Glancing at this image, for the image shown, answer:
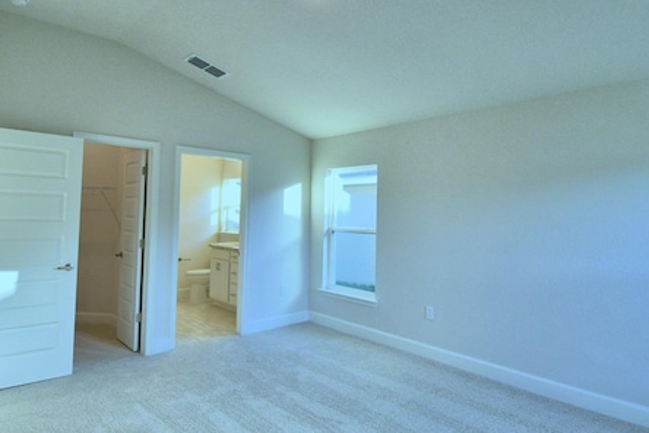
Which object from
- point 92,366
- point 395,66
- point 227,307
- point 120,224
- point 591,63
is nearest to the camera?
point 591,63

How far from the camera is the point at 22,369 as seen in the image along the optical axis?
3.63 m

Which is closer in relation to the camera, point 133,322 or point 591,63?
point 591,63

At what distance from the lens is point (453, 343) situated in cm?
403

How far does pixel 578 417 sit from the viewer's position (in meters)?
3.00

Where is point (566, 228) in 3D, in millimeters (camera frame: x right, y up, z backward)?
(1851, -93, -3252)

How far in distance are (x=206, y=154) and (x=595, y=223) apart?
145 inches

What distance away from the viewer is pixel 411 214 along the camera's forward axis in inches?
174

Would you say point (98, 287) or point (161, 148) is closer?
point (161, 148)

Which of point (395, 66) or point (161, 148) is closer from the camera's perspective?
point (395, 66)

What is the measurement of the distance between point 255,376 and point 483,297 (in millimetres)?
2057

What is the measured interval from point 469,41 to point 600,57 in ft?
2.76

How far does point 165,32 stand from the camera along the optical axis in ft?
12.4

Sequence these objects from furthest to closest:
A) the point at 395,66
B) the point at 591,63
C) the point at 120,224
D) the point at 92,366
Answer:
the point at 120,224 > the point at 92,366 > the point at 395,66 > the point at 591,63

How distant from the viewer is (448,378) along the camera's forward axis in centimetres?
372

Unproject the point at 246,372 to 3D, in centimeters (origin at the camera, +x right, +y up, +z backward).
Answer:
(-66, -132, -387)

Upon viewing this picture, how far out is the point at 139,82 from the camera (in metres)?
4.28

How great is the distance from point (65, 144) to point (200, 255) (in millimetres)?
3823

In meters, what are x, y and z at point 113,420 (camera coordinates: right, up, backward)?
(-1.36, -1.32, -3.01)

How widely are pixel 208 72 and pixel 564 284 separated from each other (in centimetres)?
370

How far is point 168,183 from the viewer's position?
4472 millimetres

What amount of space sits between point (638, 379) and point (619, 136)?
166 centimetres

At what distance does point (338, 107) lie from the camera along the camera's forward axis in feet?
14.6
